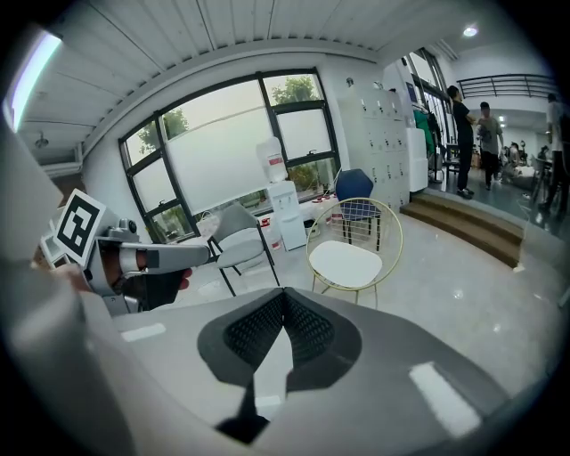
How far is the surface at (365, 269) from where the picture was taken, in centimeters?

60.4 cm

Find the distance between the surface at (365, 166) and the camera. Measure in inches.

60.1 in

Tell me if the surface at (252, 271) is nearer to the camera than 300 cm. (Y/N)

Y

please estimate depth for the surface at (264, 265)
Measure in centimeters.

154.7 cm

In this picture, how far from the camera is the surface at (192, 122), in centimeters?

143.3 cm

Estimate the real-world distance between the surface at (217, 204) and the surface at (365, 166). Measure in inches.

84.8 in

